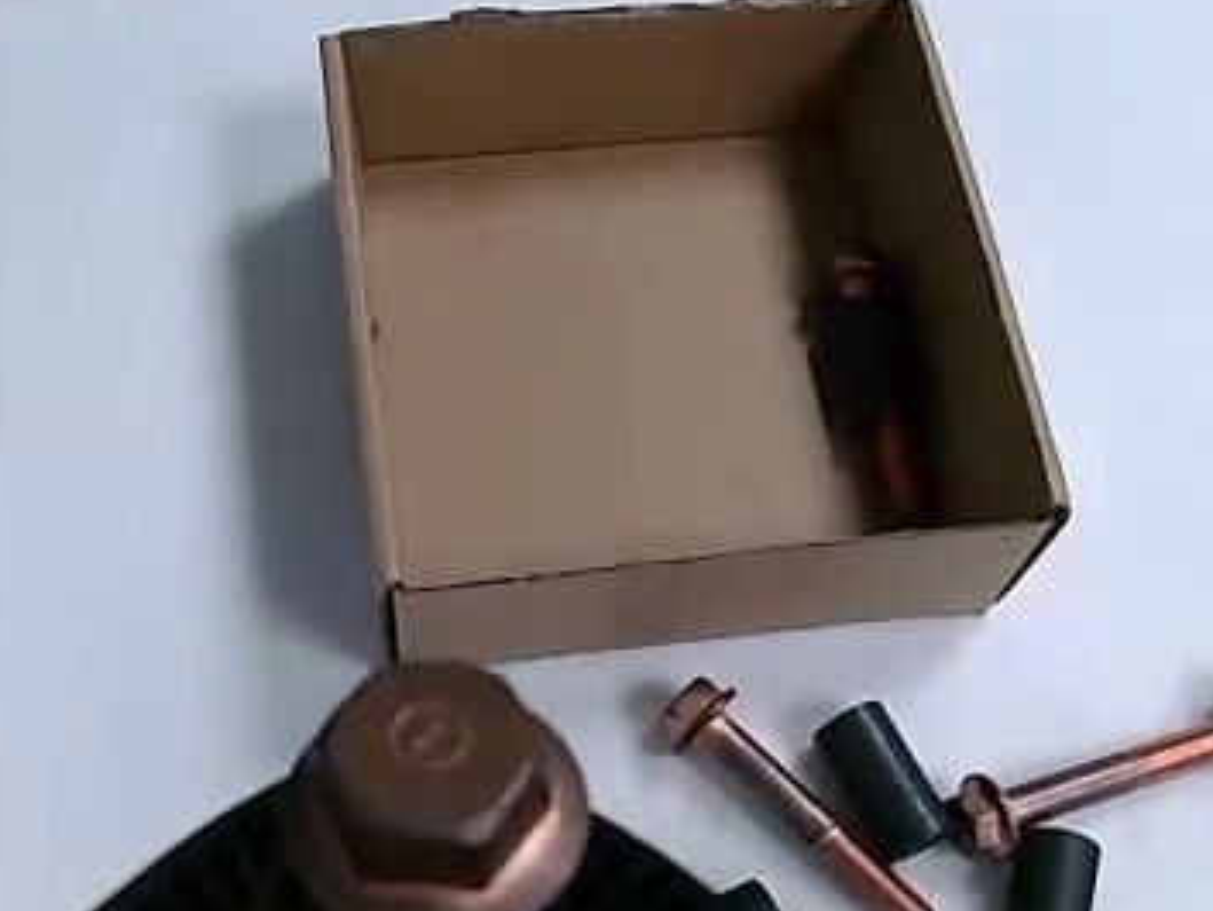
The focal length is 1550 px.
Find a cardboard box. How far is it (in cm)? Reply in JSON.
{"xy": [678, 575], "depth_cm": 33.0}
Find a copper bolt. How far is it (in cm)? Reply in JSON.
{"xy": [438, 795], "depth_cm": 10.4}
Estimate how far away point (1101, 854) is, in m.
0.34
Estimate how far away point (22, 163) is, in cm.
40.5
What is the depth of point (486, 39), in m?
0.38
